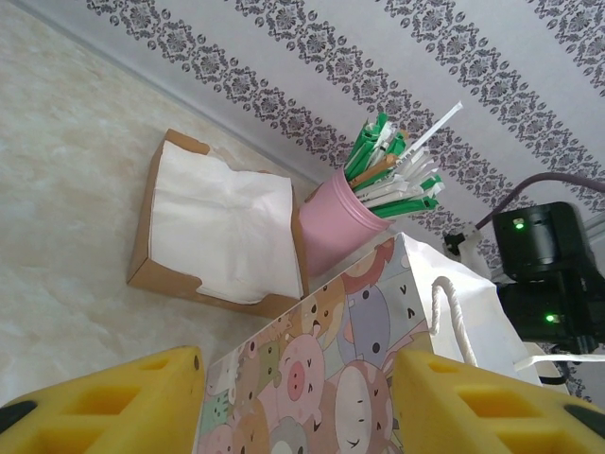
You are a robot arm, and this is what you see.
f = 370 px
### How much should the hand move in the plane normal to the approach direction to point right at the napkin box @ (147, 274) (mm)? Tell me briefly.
You'd move 153mm left and 133mm down.

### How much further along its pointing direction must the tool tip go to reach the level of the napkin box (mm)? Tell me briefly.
Around 247mm to go.

